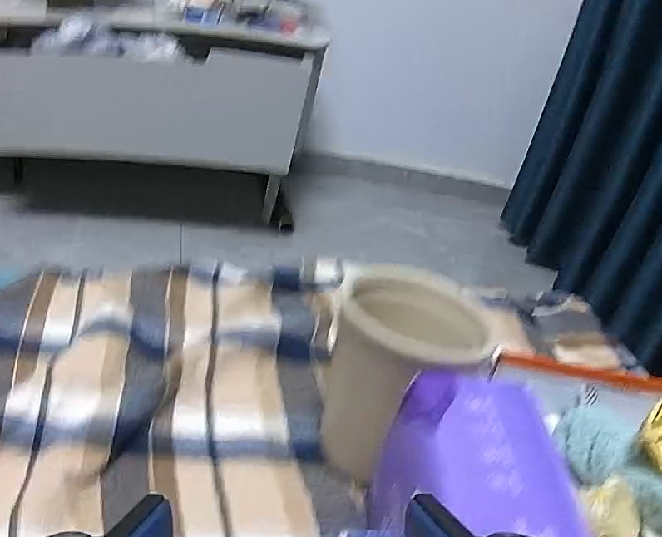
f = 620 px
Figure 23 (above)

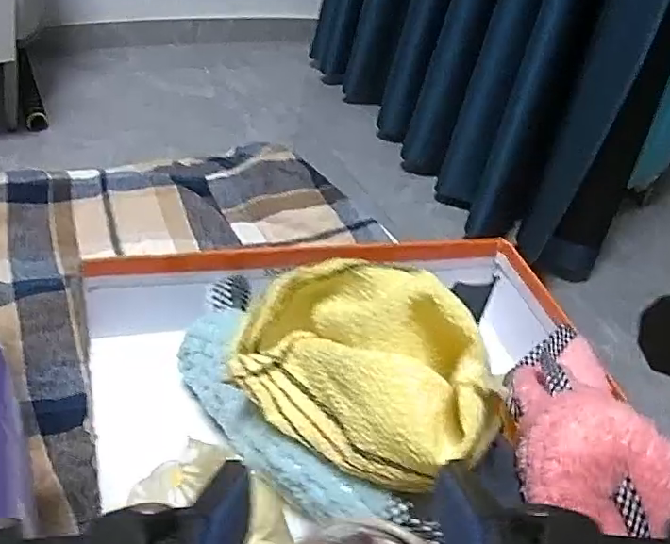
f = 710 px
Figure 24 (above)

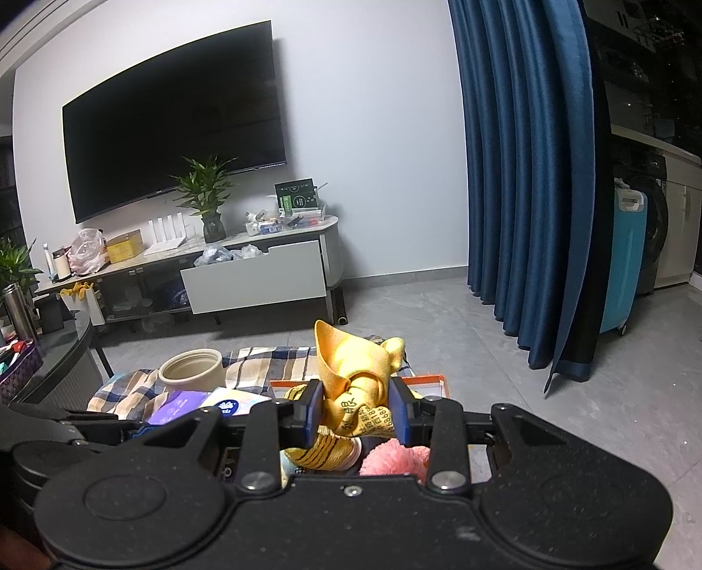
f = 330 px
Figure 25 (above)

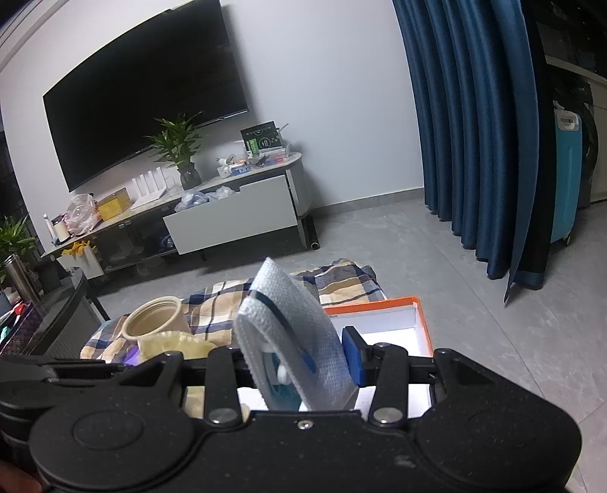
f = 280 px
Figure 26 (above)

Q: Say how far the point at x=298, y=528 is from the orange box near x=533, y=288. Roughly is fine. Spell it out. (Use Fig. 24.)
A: twenty centimetres
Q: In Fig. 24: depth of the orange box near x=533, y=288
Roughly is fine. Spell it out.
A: thirty-seven centimetres
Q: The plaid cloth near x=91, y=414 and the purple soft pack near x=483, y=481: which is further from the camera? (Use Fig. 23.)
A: the plaid cloth
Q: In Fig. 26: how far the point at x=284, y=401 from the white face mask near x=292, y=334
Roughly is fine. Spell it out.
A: three centimetres
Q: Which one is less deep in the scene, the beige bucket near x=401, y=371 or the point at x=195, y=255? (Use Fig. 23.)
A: the beige bucket near x=401, y=371
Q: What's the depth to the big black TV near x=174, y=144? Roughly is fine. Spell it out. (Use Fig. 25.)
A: one hundred thirty-five centimetres
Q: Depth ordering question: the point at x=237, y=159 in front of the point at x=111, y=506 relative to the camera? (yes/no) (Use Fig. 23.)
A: no
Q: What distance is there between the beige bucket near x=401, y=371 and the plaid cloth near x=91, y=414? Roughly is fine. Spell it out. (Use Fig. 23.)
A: eighteen centimetres
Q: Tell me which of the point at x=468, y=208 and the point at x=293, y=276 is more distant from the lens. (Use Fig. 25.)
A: the point at x=468, y=208
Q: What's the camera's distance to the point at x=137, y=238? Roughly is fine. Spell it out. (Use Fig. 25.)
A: one hundred fifty-four centimetres
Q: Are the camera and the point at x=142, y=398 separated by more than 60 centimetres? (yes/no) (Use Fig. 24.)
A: no
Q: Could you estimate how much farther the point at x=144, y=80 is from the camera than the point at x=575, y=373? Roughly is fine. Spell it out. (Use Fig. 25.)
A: twenty-seven centimetres
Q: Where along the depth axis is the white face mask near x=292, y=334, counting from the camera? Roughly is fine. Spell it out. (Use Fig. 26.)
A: ten centimetres
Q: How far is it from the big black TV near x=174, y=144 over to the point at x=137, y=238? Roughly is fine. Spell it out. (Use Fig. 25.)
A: fifty-eight centimetres
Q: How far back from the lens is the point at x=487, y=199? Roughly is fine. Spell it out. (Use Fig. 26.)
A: eighty-six centimetres
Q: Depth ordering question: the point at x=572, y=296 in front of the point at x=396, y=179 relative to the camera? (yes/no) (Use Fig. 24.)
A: yes
